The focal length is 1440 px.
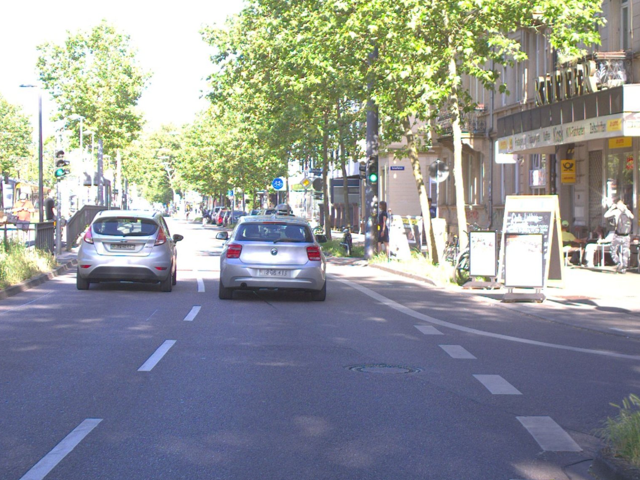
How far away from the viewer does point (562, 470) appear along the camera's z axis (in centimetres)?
867

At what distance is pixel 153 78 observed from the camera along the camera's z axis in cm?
6964

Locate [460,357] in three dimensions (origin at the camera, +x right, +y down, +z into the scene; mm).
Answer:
(1508, 1247, 15456)

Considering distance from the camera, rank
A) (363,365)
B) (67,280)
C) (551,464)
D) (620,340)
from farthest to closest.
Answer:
(67,280), (620,340), (363,365), (551,464)

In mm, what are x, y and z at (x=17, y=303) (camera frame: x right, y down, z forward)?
(-4626, 961, 21943)

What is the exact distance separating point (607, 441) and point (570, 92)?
30.6 m

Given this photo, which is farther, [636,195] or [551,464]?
[636,195]

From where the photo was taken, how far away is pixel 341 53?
104 ft

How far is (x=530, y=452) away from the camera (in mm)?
9348

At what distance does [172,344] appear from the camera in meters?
16.1

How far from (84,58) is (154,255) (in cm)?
4937

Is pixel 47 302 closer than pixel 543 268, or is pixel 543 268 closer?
pixel 47 302

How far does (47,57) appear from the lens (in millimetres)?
71104

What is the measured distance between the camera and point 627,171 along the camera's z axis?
1541 inches

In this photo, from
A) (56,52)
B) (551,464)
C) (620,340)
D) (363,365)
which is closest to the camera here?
(551,464)

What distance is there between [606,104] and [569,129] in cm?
315

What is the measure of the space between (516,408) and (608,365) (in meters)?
3.94

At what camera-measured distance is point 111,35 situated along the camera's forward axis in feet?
239

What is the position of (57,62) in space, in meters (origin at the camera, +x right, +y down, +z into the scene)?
(-13.09, -8.80, 71.59)

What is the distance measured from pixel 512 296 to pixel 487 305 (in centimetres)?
213

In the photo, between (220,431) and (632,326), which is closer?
(220,431)

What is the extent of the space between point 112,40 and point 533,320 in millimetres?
54708

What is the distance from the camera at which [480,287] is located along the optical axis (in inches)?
1120
